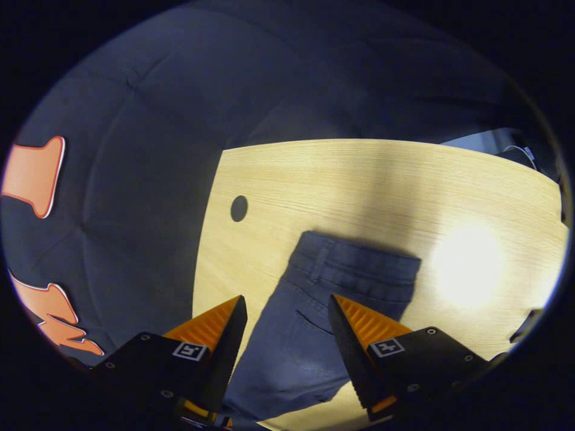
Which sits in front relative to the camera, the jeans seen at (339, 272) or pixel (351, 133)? That's the jeans seen at (339, 272).
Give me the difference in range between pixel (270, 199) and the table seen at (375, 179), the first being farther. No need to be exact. It's 10 cm deeper.
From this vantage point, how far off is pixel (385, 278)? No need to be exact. Pixel (385, 278) sits about 18 cm away.
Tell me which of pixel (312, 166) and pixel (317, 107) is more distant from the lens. Pixel (317, 107) is the farther one.
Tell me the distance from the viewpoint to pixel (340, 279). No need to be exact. Roughly 21 cm from the viewpoint.
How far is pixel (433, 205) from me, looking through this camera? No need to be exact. Somewhere near 16 cm.
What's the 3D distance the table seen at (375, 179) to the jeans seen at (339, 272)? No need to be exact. Roughly 13 cm.
